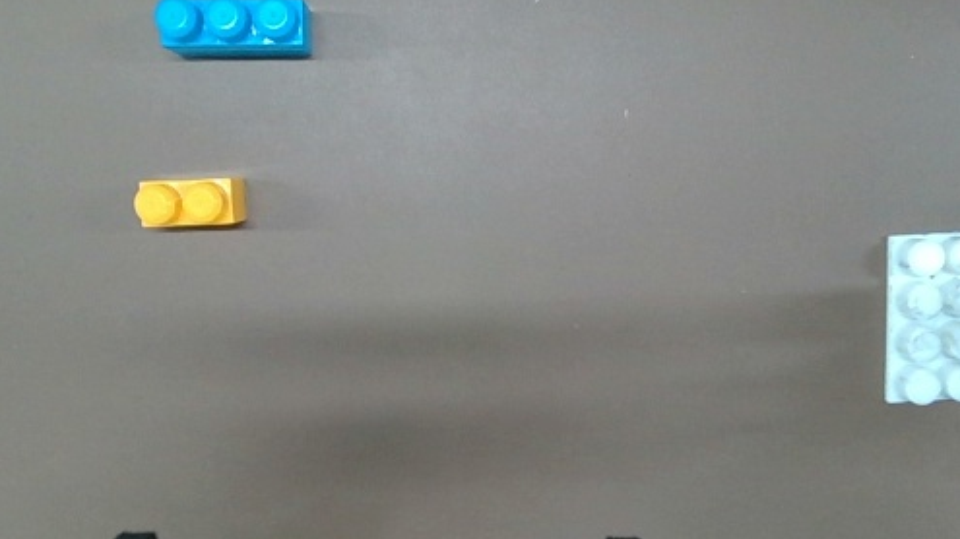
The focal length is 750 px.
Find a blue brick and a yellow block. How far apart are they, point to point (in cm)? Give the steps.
Blue brick: at (222, 26), depth ≈ 48.0 cm
Yellow block: at (165, 202), depth ≈ 48.9 cm
Offset across the image ≈ 11.9 cm
Depth offset = 48.9 − 48.0 = 0.9 cm
Total distance = √(offset across the image² + depth offset²) = √(11.9² + 0.9²) = 11.9 cm
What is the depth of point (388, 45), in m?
0.532
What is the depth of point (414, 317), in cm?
55.3
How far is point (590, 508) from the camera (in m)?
0.571
